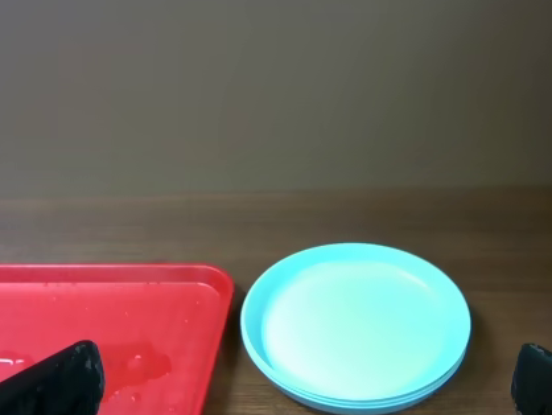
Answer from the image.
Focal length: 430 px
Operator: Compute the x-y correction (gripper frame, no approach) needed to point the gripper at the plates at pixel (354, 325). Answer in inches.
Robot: The sideways and vertical offset from the gripper's axis to the plates at pixel (354, 325) is 1.5in right and 6.7in down.
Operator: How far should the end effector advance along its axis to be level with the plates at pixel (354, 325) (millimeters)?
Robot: Along the gripper's pointing direction, the plates at pixel (354, 325) lies ahead of the fingertips by 216mm.
